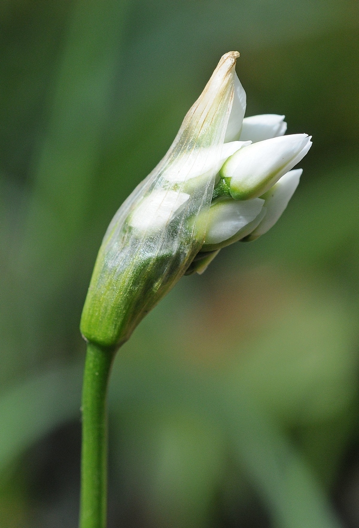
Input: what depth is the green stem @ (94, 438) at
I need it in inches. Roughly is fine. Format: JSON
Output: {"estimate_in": 3}
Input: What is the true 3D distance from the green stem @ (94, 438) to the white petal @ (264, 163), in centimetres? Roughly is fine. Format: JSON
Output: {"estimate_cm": 3}
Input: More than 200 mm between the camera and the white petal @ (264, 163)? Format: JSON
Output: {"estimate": false}
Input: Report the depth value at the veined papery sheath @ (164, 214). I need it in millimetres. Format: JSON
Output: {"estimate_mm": 72}
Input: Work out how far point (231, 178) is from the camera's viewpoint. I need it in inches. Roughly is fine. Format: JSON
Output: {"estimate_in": 3}
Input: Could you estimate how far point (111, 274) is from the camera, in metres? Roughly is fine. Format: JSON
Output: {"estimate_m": 0.07}
